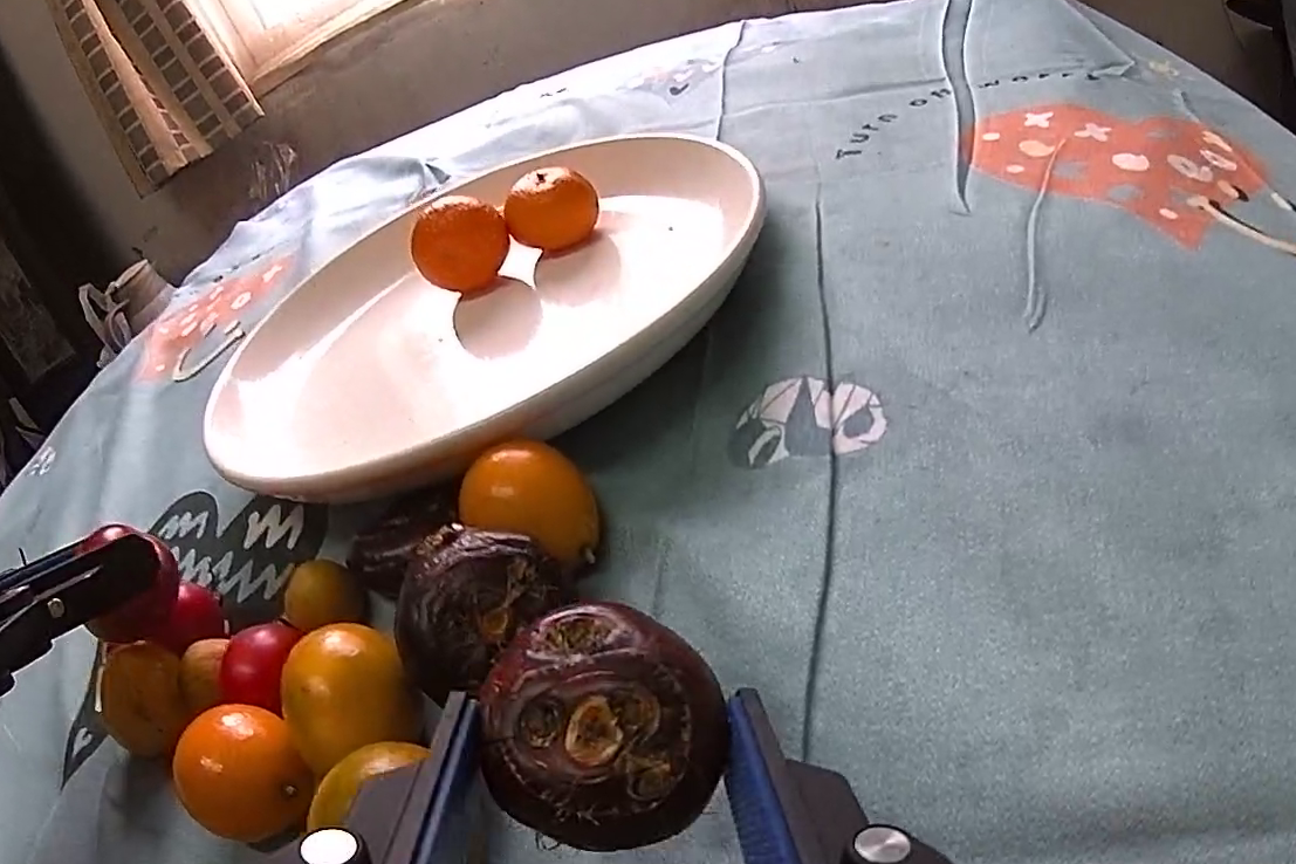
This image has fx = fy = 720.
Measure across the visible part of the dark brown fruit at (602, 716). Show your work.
Real size ≈ 4.2 cm
Endpoints: (601, 603), (605, 850)
Size in the image = sqrt((605 - 601)^2 + (850 - 603)^2) = 247 px
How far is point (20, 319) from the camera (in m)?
1.32
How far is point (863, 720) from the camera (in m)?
0.13
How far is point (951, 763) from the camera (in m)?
0.12
